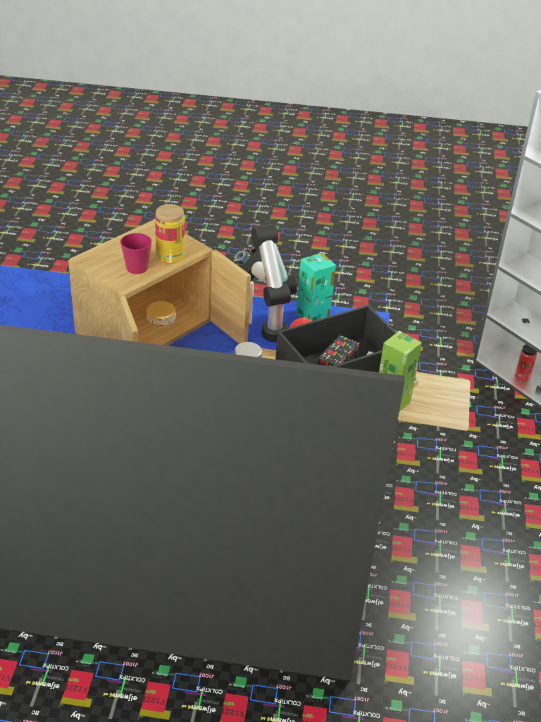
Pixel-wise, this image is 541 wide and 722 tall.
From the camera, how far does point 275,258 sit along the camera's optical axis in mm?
2794

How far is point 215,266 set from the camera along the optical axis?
279.2 cm

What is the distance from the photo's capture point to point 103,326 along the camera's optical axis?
2729 mm

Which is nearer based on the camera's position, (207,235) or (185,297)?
(185,297)

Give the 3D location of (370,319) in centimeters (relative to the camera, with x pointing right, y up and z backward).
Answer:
(28.8, 11.8, -283.2)

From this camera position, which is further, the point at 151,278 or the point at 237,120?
the point at 237,120

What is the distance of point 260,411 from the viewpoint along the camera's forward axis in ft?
7.10

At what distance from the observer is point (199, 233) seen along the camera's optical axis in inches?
177.56

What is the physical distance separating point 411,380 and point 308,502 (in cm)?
50.4

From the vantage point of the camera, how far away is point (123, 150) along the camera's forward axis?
508.4 cm

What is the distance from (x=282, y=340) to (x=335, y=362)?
0.16 m

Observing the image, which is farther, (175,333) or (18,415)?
(175,333)

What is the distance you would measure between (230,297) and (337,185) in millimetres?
2276

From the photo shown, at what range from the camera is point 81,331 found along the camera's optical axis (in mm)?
2830

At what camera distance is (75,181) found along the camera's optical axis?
481.3 centimetres

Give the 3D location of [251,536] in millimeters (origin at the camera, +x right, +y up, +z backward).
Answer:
(-46, -433, -2429)

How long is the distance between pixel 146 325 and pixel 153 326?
2.2 centimetres
